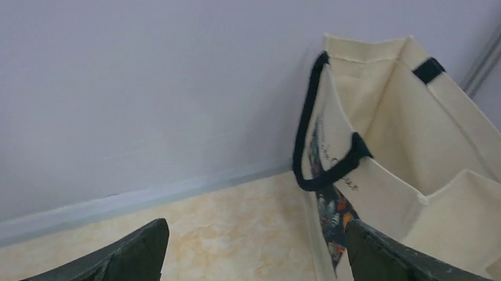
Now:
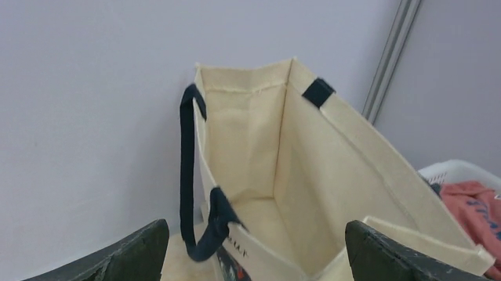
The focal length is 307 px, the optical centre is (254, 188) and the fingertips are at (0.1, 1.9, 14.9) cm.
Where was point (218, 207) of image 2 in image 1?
[357, 145]
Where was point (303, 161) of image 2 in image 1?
[399, 129]
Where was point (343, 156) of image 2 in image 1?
[442, 128]
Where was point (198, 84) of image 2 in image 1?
[328, 52]
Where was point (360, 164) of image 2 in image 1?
[457, 136]
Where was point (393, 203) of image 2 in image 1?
[484, 169]
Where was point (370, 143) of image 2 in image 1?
[471, 120]
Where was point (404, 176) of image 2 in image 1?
[498, 149]
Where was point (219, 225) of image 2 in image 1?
[355, 158]
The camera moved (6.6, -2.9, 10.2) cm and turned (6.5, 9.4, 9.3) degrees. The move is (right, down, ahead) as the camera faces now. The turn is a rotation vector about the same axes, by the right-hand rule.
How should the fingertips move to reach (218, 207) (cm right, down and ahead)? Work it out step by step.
Match in image 1: (357, 145)
Lens distortion: small
Without the rotation = (357, 145) rotated by (-6.5, -9.4, -9.3) degrees = (298, 170)
Parallax in x = 298 - 218 = 80 px
Pixels from centre = 298 - 254 = 44 px
Depth = (focal length * move right - pixels from centre * move ahead) / parallax = (307 * 6.6 - 44 * 10.2) / 80 = (2026.2 - 448.8) / 80 = 1577.4 / 80 = 19.7 cm
Right of the camera = (x - centre x) * depth / focal length = (218 - 254) * 19.7 / 307 = -2.3 cm
Down from the camera = (y - centre y) * depth / focal length = (207 - 188) * 19.7 / 307 = 1.2 cm
From the fingertips = (right, down, depth) - fingertips = (-2.3, 1.2, 19.7) - (0.1, 1.9, 14.9) = (-2.4, -0.7, 4.8) cm
Between the fingers? no
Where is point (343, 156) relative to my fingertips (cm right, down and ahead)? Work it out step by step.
Match in image 1: (442, 128)
Lens distortion: small, but the point shifts too little to triangulate reliably
Depth: about 32.2 cm
Right of the camera = (x - centre x) * depth / focal length = (343 - 254) * 32.2 / 307 = 9.3 cm
Down from the camera = (y - centre y) * depth / focal length = (156 - 188) * 32.2 / 307 = -3.4 cm
From the fingertips = (right, down, depth) - fingertips = (9.3, -3.4, 32.2) - (0.1, 1.9, 14.9) = (9.2, -5.3, 17.3) cm
Between the fingers? no
